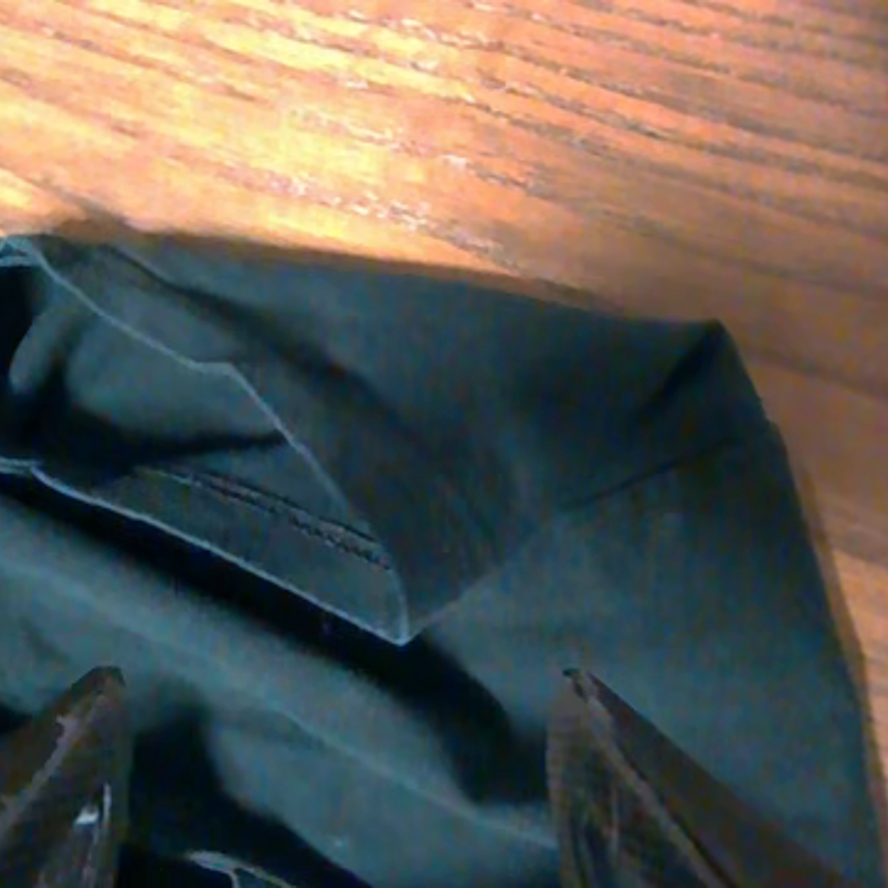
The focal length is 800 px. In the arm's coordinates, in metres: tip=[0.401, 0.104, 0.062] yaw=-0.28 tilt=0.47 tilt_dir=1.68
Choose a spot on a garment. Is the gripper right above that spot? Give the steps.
Garment: pixel (442, 553)
Spot straight below the gripper: (393, 633)
Error right in the image ≈ 0.008 m
Error up in the image ≈ 0.014 m
Image right, in the arm's axes = (cos(yaw), sin(yaw)) = (cos(-0.28), sin(-0.28)) = (0.961, -0.276)
Image up, in the arm's axes = (-sin(yaw), cos(yaw)) = (0.276, 0.961)
Move = error right × image right + error up × image up = 0.008 × (0.961, -0.276) + 0.014 × (0.276, 0.961) = (0.012, 0.011) m
Goal = tip + move = (0.401, 0.104) + (0.012, 0.011) = (0.413, 0.115) m
Distance to move = √(0.012² + 0.011²) = 0.016 m
Lined up (within 0.02 m)? 0.016 < 0.02, so yes
